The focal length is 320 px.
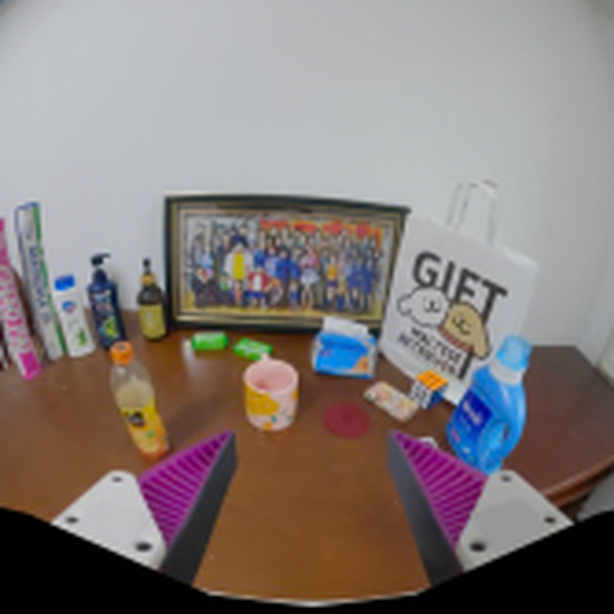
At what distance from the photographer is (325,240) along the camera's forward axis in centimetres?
80.3

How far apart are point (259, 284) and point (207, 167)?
343 millimetres

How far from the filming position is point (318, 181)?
2.602 ft

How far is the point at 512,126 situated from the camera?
71.3 centimetres

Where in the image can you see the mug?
[270, 391]

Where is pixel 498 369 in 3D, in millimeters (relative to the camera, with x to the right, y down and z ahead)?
(304, 98, 439)

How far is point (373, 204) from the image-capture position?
29.74 inches

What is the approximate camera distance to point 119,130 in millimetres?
673

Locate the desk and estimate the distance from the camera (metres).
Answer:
[270, 538], 0.360 metres

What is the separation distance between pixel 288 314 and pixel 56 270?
80.2cm

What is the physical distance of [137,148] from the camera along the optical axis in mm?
706

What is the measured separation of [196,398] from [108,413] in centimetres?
19.5

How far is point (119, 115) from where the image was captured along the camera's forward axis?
0.652m

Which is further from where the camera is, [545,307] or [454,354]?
[545,307]

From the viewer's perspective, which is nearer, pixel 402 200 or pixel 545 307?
pixel 402 200

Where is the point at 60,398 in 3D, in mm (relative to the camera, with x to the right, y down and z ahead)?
(-554, 201, 534)

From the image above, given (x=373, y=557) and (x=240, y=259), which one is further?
(x=240, y=259)

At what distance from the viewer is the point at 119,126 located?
0.668m

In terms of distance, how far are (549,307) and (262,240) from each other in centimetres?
108.6
